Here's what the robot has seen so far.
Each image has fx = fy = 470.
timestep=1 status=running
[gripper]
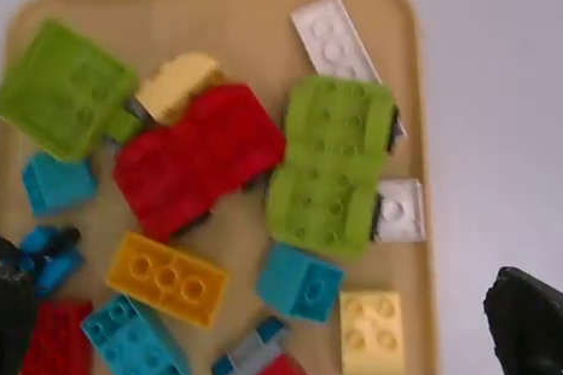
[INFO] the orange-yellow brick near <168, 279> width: 34 mm
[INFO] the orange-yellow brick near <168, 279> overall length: 66 mm
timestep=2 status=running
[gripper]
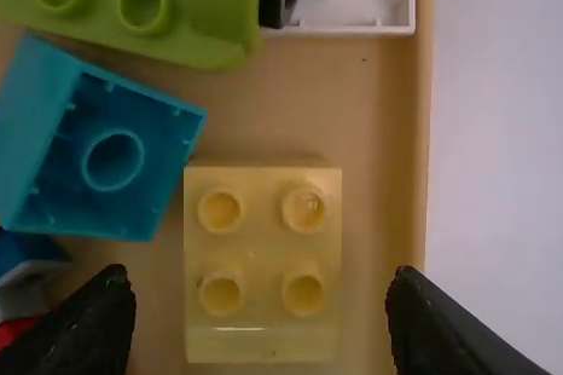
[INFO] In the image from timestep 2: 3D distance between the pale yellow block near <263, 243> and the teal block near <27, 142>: 49 mm
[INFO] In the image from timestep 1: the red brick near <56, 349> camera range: 264 mm
